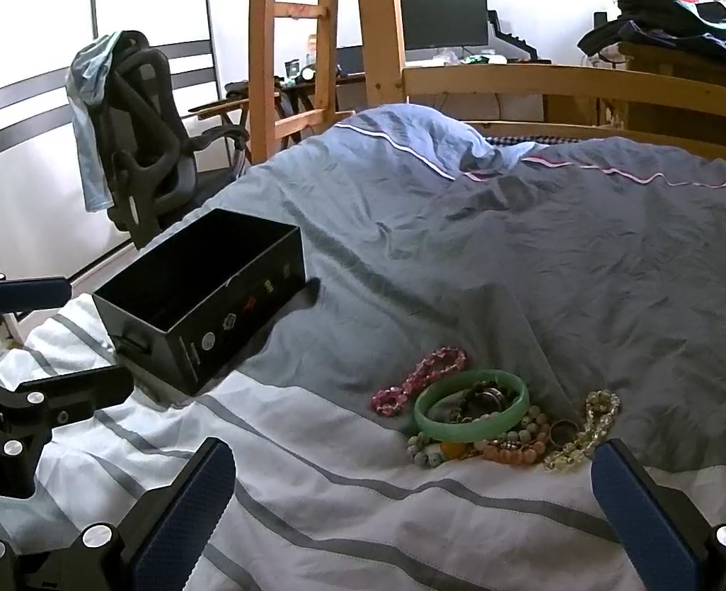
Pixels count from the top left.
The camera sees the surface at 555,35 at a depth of 168.8 centimetres.
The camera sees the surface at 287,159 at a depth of 64.1 centimetres.
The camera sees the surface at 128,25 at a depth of 187.3 centimetres.
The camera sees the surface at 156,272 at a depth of 40.0 centimetres.
